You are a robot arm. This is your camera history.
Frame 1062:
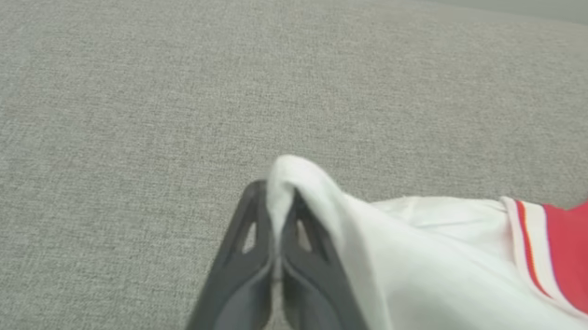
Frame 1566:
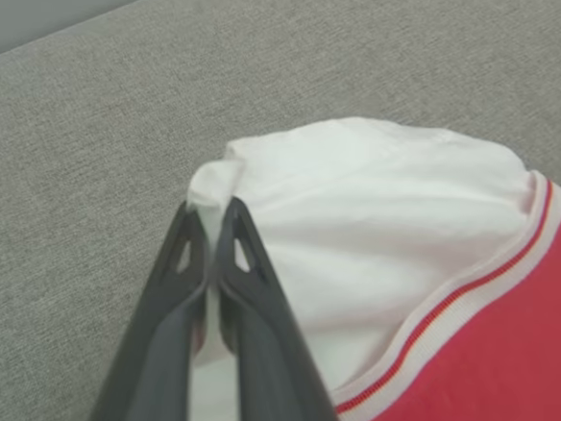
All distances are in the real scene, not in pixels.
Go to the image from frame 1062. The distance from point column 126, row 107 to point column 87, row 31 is 0.092 m.
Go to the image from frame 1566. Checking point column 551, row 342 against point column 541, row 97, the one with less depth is point column 551, row 342.
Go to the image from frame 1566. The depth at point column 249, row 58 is 0.234 m.
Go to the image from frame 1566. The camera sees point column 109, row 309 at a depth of 0.167 m.
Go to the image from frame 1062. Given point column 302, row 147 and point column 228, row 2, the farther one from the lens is point column 228, row 2.
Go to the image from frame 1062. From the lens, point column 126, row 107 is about 0.240 m away.
